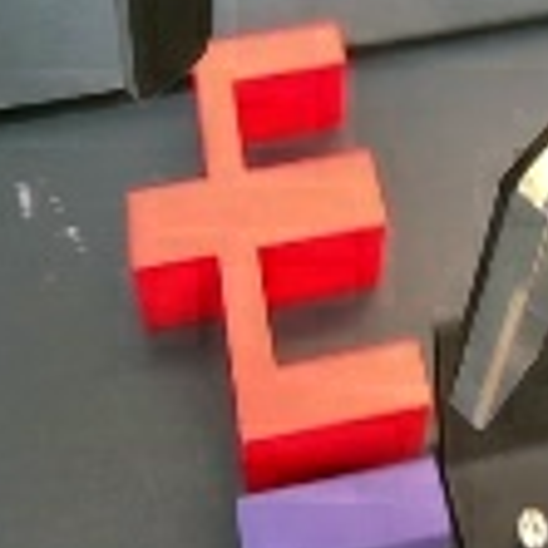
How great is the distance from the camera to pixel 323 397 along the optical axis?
26.7cm

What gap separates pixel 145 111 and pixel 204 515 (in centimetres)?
16.4

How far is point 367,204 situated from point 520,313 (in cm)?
18.8

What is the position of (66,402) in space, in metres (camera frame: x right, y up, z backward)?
(-0.082, -0.038, -0.302)

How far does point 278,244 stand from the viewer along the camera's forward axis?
30.1cm

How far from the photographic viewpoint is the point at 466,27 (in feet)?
1.295

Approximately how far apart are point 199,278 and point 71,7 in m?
0.133

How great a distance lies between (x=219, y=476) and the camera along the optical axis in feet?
0.940

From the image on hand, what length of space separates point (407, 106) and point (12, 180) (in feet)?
0.617

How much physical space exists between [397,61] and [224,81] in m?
0.099

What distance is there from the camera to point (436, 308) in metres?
0.322

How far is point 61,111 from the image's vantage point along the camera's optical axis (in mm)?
378

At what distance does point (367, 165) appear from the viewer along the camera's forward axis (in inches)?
12.52

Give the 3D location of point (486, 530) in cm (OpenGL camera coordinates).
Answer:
(7.5, -6.8, -26.8)

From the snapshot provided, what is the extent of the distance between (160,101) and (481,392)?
273 millimetres

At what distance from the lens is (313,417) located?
0.264 metres

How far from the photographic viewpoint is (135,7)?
16.2 cm

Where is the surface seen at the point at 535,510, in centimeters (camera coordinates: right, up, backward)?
(9.3, -6.3, -27.2)
